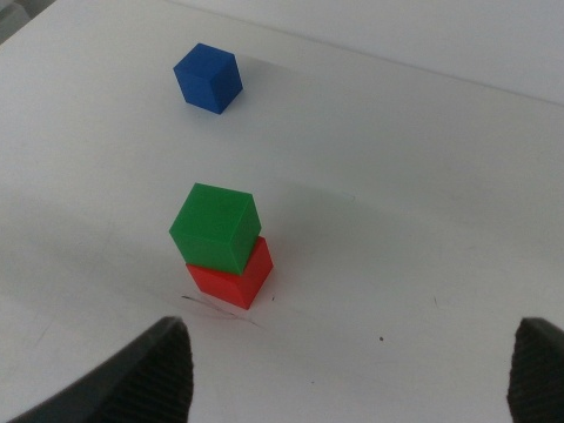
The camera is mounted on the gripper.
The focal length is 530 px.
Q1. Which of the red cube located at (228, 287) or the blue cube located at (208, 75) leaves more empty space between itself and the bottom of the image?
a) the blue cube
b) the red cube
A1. a)

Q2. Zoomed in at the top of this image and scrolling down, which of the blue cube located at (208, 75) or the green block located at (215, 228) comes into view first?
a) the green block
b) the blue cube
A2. b)

